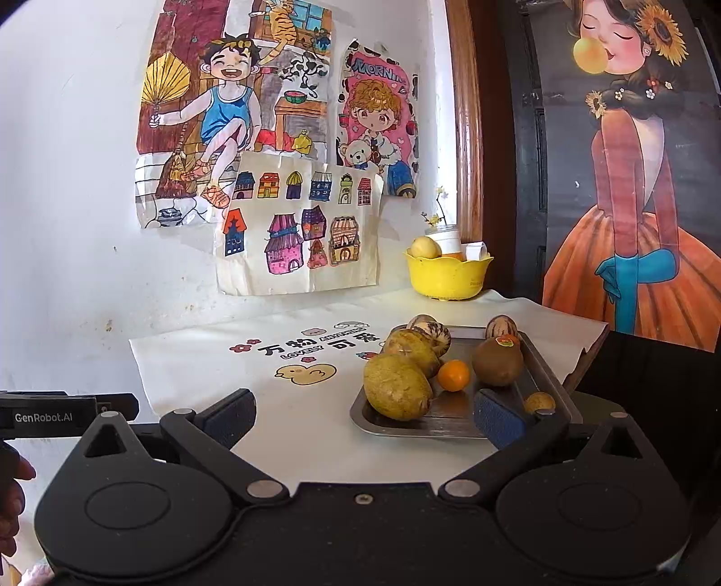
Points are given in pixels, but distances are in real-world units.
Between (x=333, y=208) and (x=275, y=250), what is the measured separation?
0.512ft

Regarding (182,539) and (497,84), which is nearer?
(182,539)

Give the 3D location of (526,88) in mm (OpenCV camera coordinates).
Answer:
(501, -694, 786)

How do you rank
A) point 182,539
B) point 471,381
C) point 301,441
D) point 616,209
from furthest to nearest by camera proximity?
1. point 616,209
2. point 471,381
3. point 301,441
4. point 182,539

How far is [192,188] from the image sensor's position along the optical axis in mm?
480

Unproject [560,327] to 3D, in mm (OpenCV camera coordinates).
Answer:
(365, 28, 554)

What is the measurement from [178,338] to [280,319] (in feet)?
0.62

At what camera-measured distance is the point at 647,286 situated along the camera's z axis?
26.77 inches

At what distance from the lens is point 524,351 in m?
0.42

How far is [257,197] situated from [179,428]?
55.2 cm

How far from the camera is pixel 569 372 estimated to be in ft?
1.21

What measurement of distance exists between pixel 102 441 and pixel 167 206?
51.2 centimetres

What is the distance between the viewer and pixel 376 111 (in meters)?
0.69

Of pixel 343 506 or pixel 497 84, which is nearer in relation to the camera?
pixel 343 506

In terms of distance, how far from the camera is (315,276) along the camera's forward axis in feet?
2.20

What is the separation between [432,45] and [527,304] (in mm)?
790

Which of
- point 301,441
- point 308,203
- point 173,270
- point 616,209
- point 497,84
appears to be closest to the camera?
point 301,441

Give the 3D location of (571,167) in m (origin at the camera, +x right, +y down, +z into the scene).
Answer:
(0.591, -0.413, 0.766)

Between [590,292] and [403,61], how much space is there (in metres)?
0.82

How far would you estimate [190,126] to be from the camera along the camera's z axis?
44.4 centimetres

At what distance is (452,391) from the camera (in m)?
0.34

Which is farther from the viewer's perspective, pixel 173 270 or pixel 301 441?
pixel 173 270

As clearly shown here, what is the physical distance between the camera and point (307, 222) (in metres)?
0.64
